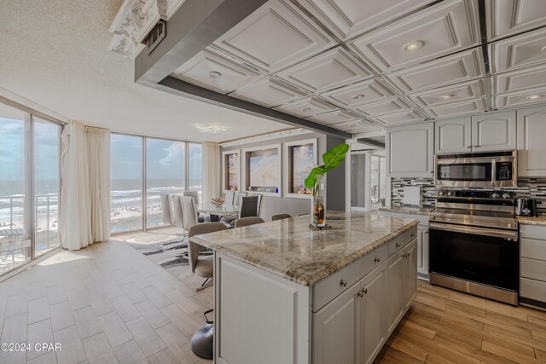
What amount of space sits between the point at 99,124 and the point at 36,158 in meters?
1.26

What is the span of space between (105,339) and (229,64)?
2.56 metres

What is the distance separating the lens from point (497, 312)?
2512mm

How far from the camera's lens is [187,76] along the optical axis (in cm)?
218

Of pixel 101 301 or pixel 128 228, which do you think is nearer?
pixel 101 301

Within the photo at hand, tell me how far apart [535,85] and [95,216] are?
7005 mm

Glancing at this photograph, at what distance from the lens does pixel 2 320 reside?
231 centimetres

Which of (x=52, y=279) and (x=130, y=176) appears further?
(x=130, y=176)

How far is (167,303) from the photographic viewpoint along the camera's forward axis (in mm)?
2621

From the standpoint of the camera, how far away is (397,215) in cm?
346

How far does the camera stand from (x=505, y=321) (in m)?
2.34

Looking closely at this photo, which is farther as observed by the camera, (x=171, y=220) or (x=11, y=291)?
(x=171, y=220)

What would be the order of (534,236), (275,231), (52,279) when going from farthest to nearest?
(52,279) → (534,236) → (275,231)

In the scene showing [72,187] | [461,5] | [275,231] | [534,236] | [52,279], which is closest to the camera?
[461,5]

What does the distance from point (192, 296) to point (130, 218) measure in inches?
162

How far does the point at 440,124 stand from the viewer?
3484 mm

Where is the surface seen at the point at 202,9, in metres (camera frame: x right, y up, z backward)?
(-0.37, 0.92, -1.26)

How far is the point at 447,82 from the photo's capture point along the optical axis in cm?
227

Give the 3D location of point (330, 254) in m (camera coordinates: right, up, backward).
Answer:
(0.34, -0.42, -1.39)

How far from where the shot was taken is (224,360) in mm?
1574

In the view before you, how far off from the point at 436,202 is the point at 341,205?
5.63ft

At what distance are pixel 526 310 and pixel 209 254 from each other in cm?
416

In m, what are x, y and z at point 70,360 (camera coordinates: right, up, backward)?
(-1.55, -1.36, -1.82)
